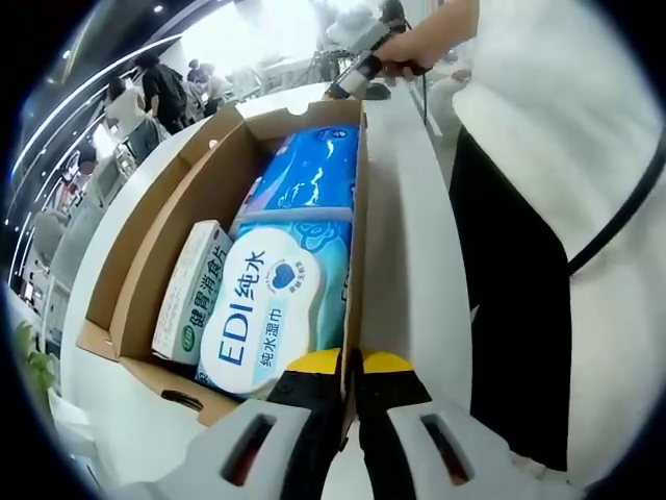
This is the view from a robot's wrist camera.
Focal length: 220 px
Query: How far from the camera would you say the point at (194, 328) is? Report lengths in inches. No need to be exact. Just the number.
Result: 5
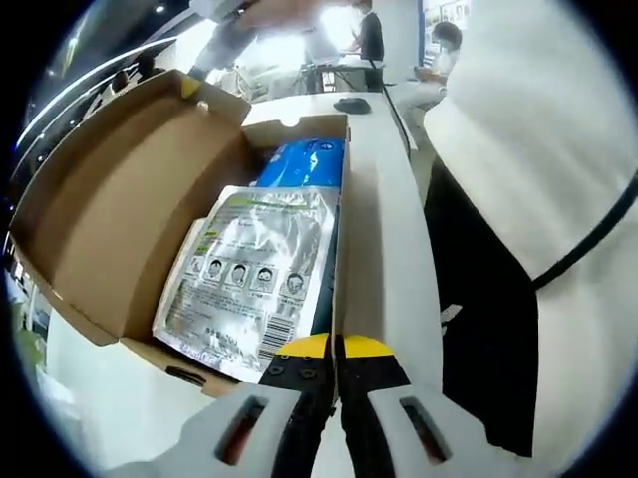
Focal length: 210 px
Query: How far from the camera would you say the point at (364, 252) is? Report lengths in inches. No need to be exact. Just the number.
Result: 9
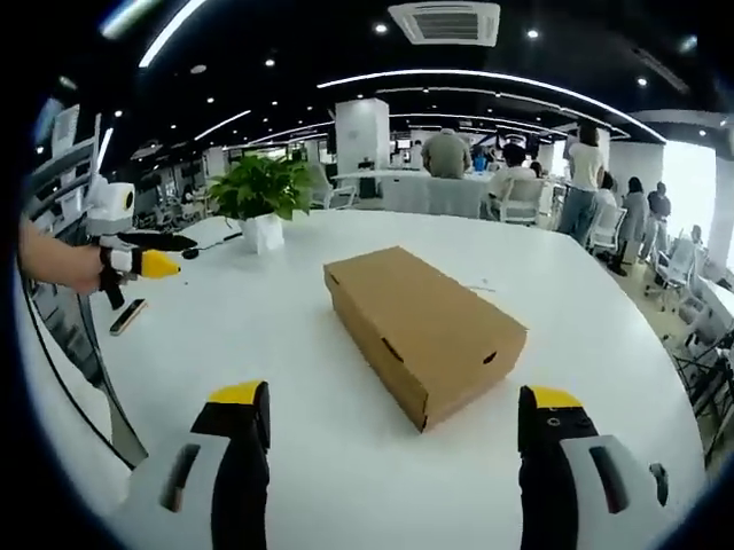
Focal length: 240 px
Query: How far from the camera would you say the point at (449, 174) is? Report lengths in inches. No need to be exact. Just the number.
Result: 98
